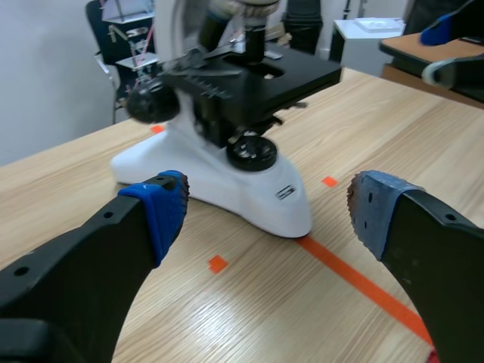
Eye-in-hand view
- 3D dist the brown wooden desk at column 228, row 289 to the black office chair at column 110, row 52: 121.5 cm.
